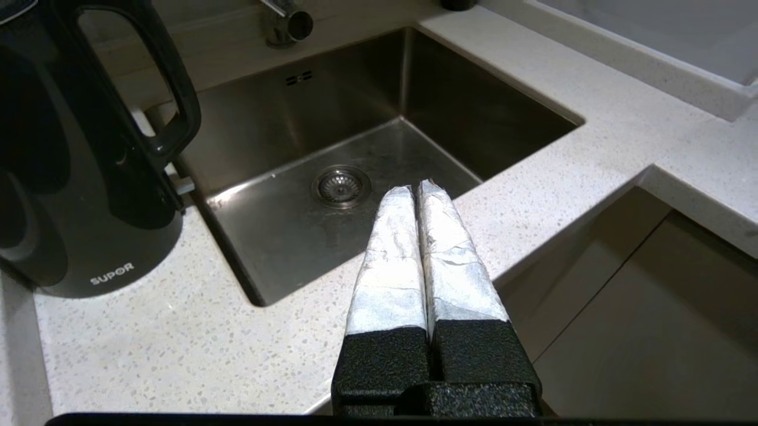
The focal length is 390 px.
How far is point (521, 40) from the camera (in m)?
0.678
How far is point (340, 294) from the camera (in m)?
0.351
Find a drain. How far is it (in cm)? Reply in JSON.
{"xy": [340, 188], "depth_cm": 74.4}
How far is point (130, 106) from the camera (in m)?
0.520
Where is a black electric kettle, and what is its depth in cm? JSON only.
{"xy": [90, 202], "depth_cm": 30.1}
